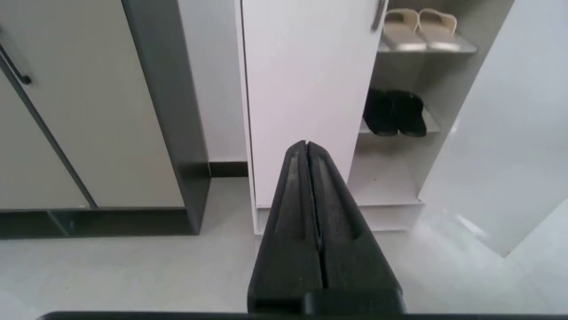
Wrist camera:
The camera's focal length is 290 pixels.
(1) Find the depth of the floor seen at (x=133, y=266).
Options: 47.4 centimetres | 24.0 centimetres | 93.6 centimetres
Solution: 93.6 centimetres
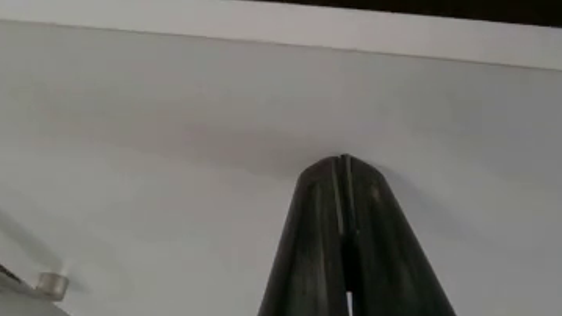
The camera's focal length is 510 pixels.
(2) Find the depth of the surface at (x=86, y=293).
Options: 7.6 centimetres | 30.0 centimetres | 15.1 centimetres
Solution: 30.0 centimetres
